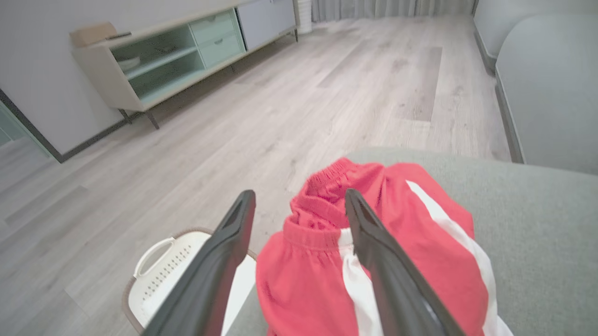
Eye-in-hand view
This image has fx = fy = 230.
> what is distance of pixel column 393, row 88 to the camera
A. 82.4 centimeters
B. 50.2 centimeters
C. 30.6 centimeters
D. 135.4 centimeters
D
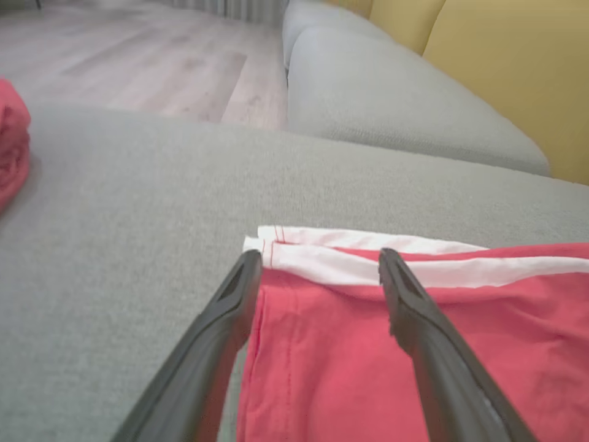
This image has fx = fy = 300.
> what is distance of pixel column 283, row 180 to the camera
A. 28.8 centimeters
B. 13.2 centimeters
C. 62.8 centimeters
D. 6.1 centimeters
A
